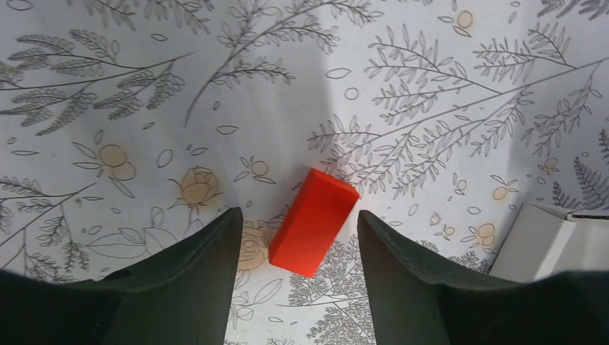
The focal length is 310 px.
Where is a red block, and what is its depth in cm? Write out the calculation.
Position in the image: (326, 198)
Endpoints: (287, 270), (337, 179)
Span in the image = sqrt((337 - 287)**2 + (270 - 179)**2) = 104 px
True span ~ 5.2 cm
Distance = focal length * true span / span in the image = 310 * 5.2 / 104 = 15.5 cm
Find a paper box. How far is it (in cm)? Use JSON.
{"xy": [556, 241], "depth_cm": 16.0}
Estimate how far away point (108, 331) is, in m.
0.053
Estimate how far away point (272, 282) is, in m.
0.169
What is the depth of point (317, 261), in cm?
15.6
